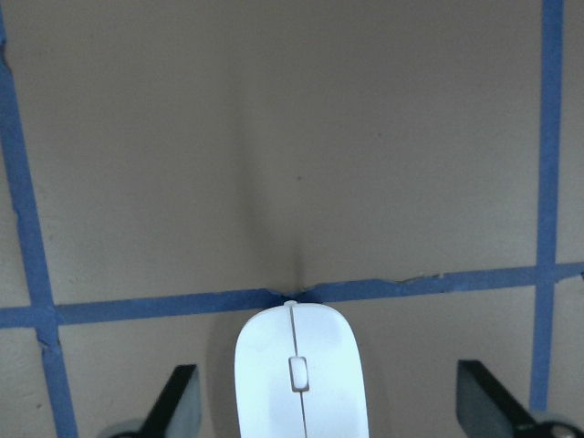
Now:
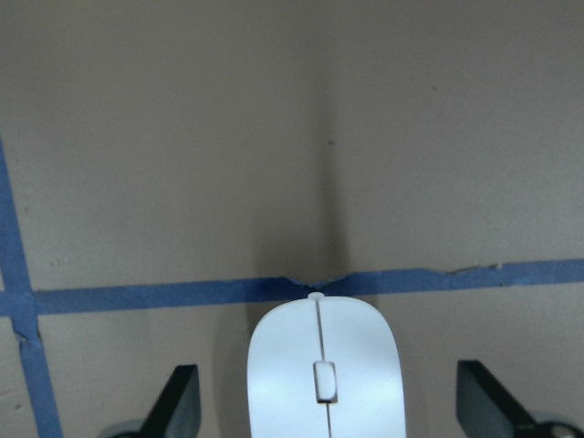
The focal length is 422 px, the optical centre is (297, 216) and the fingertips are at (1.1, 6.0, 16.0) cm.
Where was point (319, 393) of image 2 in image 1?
[293, 383]
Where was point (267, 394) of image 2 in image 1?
[251, 386]
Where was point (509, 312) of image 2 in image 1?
[451, 314]
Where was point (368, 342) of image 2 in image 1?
[333, 341]
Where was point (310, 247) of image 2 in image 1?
[285, 264]
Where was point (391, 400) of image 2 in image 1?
[354, 388]
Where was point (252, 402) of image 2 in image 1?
[239, 394]
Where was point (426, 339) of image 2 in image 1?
[383, 338]
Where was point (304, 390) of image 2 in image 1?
[281, 381]
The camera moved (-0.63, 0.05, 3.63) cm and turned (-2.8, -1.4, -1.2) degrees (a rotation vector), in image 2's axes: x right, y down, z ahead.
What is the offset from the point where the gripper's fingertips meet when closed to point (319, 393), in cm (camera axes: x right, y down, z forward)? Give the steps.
Match in image 1: (293, 383)
Lens distortion: small
With the camera's turn undone = (293, 383) rotated by (2.8, 1.4, 1.2) degrees = (300, 360)
Parallax in y = 360 − 393 = -33 px
Pixels from centre = 360 − 216 = 144 px
Depth = (focal length × move down − pixels from centre × move ahead) / parallax = (422 × 0.05 − 144 × 3.63) / (-33) = (21.1 − 522.72) / (-33) = -501.62 / (-33) = 15.2 cm
Right of the camera = (x − centre x) × depth / focal length = (319 − 297) × 15.2 / 422 = 0.8 cm
Down from the camera = (y − centre y) × depth / focal length = (393 − 216) × 15.2 / 422 = 6.4 cm
Offset = (right, down, depth) − fingertips = (0.8, 6.4, 15.2) − (1.1, 6.0, 16.0) = (-0.3, 0.4, -0.8) cm
Is that point where the fingertips would close? yes
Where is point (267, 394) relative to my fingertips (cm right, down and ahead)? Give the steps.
Match in image 1: (251, 386)
Lens distortion: small
With the camera's turn undone = (251, 386) rotated by (2.8, 1.4, 1.2) degrees = (259, 361)
Parallax in y = 361 − 394 = -33 px
Pixels from centre = 361 − 216 = 145 px
Depth = (focal length × move down − pixels from centre × move ahead) / parallax = (422 × 0.05 − 145 × 3.63) / (-33) = (21.1 − 526.35) / (-33) = -505.25 / (-33) = 15.3 cm
Right of the camera = (x − centre x) × depth / focal length = (267 − 297) × 15.3 / 422 = -1.1 cm
Down from the camera = (y − centre y) × depth / focal length = (394 − 216) × 15.3 / 422 = 6.5 cm
Offset = (right, down, depth) − fingertips = (-1.1, 6.5, 15.3) − (1.1, 6.0, 16.0) = (-2.2, 0.5, -0.7) cm
Is that point where the fingertips would close? maybe
